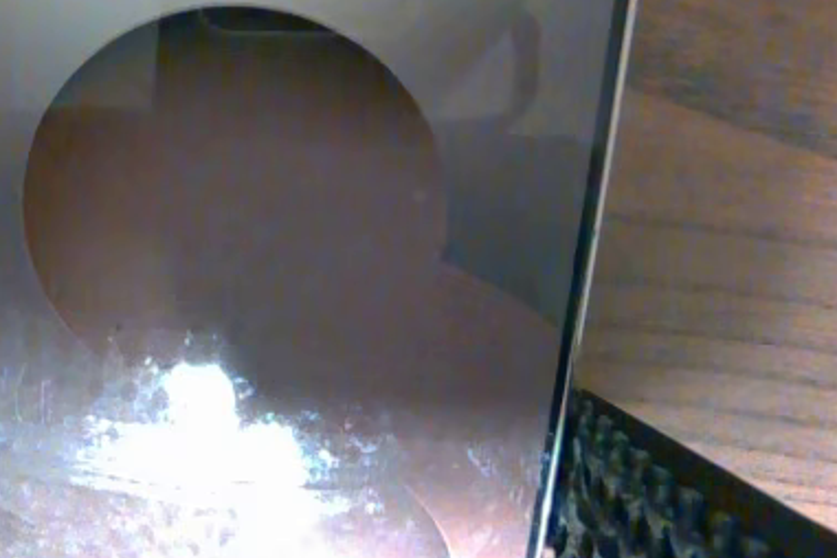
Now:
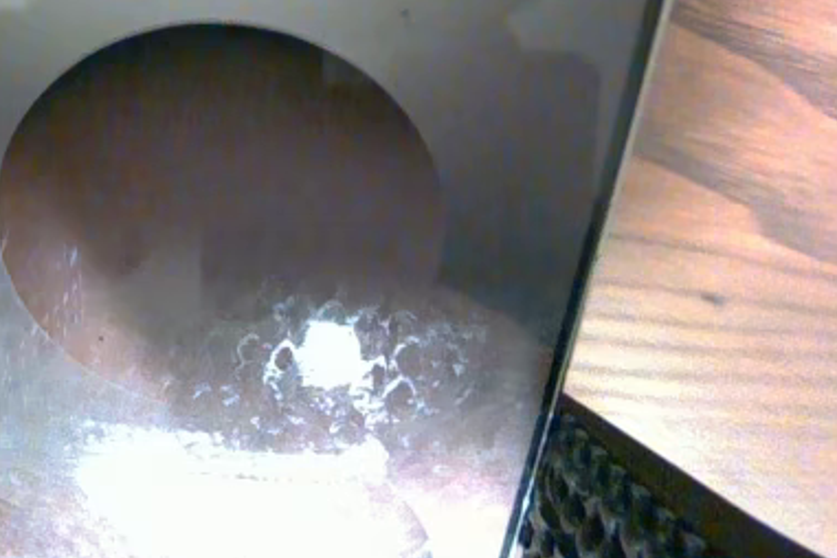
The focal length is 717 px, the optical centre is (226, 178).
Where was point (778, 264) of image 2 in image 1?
out of view
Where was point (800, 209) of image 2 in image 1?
out of view
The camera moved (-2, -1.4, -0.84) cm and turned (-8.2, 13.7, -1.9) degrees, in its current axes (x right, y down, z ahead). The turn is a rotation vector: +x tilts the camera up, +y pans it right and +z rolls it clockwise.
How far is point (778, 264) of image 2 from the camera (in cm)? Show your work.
Same point in image 1: out of view, so can't triangulate
Depth ≈ 11.7 cm
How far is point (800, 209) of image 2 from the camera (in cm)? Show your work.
Same point in image 1: out of view, so can't triangulate
Depth ≈ 11.2 cm
